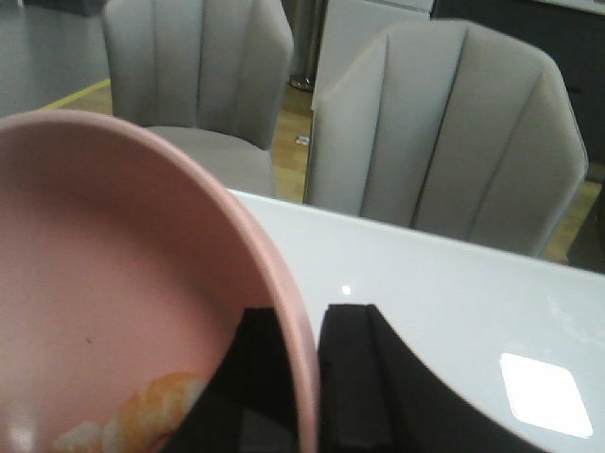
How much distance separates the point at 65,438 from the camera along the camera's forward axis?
0.15 m

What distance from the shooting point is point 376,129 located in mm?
933

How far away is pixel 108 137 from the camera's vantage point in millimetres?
116

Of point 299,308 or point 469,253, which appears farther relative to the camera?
point 469,253

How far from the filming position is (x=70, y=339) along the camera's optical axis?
152mm

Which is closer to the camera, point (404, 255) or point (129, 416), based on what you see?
point (129, 416)

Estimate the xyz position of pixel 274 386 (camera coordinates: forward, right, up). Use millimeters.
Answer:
(87, -5, -32)

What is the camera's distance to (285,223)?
0.48 metres

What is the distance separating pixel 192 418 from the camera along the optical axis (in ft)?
0.26

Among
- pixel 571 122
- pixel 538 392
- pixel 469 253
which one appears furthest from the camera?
pixel 571 122

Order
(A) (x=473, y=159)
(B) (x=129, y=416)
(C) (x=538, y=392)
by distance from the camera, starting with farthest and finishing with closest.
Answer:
1. (A) (x=473, y=159)
2. (C) (x=538, y=392)
3. (B) (x=129, y=416)

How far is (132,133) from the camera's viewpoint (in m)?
0.11

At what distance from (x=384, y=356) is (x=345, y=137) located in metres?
0.83

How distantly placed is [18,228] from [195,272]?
2.16 inches

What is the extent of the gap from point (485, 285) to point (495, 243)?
0.50 metres

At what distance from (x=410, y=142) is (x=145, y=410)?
34.48 inches

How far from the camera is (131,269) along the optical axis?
152mm

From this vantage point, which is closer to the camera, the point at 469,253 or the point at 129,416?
the point at 129,416

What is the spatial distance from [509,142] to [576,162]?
4.99 inches

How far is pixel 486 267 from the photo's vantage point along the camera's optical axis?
0.48m

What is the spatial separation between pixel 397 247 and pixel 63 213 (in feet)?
1.24

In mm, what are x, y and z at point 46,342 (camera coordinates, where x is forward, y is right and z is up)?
(151, -82, -41)

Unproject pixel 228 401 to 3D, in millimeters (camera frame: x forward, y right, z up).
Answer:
(82, -13, -33)
